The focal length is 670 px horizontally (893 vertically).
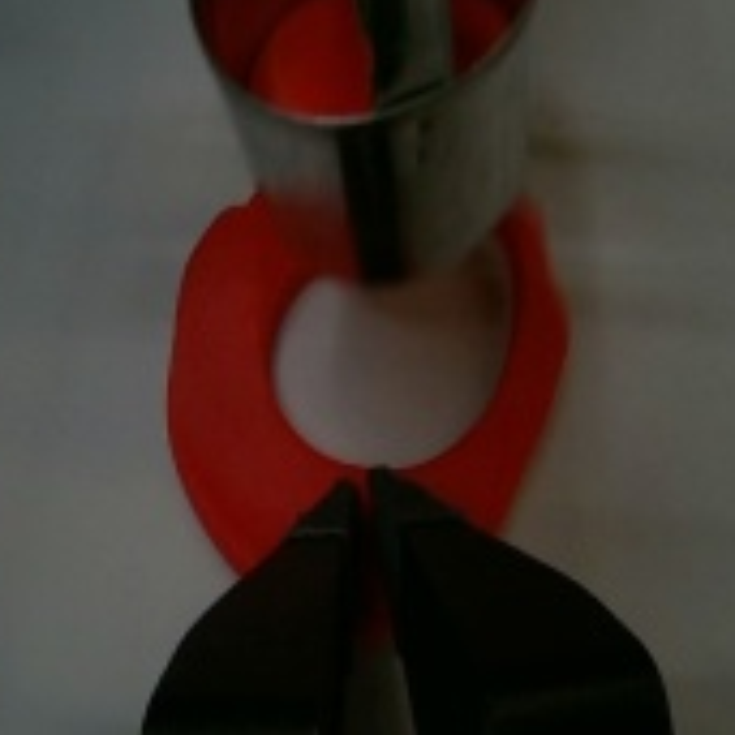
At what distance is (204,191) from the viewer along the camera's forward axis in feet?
0.628

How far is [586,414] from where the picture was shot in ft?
0.517

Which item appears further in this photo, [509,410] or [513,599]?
[509,410]

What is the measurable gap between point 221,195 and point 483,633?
0.447 feet

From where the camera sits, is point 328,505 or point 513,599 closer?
point 513,599

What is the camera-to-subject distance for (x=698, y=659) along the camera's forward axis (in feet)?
0.451

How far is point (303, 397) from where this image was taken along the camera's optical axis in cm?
16.4

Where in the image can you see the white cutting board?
[40, 242]

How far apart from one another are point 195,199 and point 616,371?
0.118 meters

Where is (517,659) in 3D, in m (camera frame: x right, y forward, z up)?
(0.017, 0.076, -0.025)

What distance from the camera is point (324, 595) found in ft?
0.311

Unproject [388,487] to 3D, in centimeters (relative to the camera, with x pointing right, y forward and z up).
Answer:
(0.4, 13.3, -1.8)

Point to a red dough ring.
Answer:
[234,388]

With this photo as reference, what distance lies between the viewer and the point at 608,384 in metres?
0.160

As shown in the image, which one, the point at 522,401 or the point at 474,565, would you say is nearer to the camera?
the point at 474,565

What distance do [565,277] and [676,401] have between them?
35mm

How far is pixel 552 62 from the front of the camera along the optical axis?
0.197 metres

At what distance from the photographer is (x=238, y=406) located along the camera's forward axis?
0.509ft
